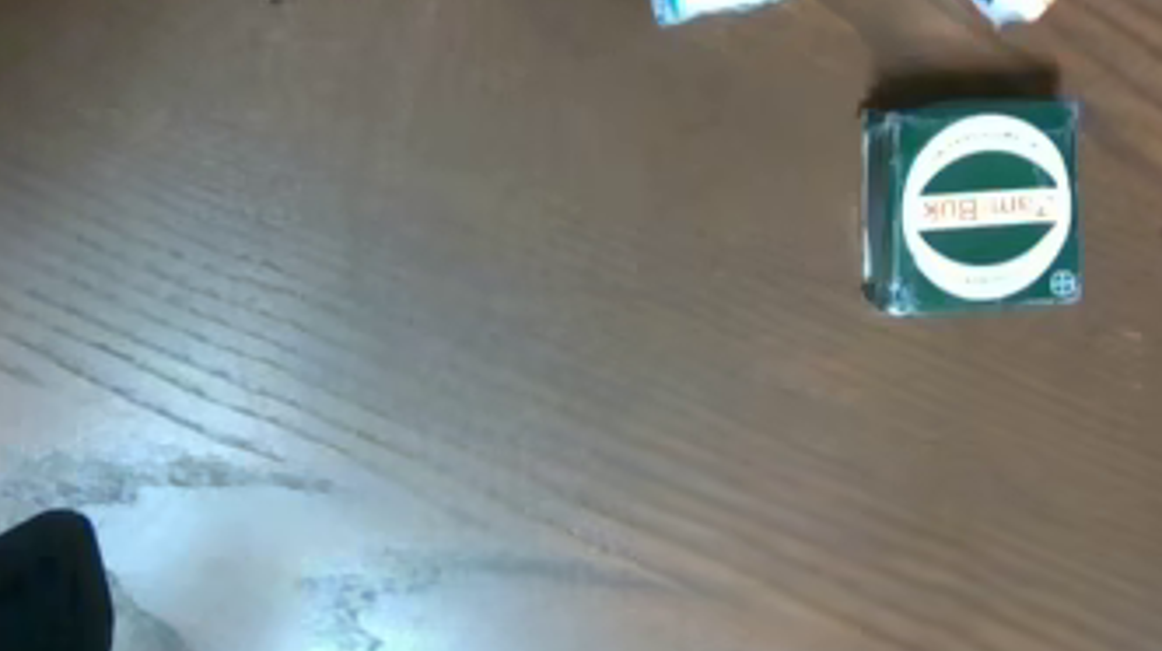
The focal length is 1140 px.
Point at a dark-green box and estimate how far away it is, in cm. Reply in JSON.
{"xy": [967, 162], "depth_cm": 34.1}
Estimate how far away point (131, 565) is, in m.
0.329
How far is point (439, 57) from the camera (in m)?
0.336
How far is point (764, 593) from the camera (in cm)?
36.5
